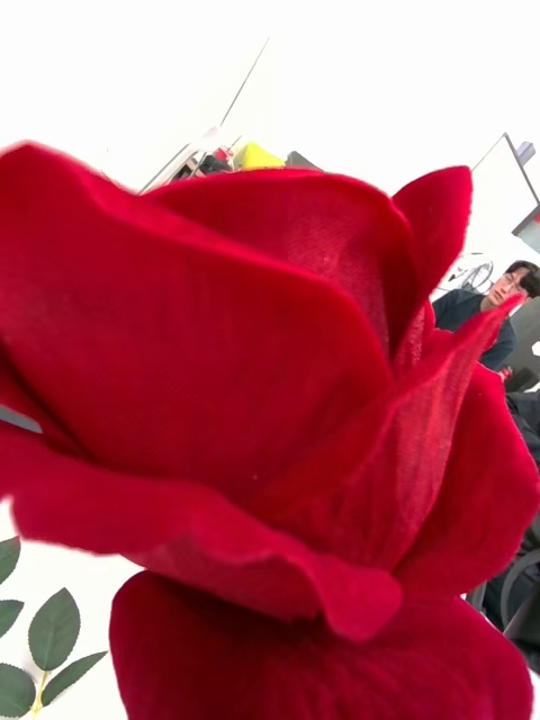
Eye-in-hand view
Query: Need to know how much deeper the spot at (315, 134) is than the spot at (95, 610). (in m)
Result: 1.96 meters.
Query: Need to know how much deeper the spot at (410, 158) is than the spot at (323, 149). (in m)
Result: 0.52 meters.
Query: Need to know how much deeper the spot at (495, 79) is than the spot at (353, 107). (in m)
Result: 0.56 meters.
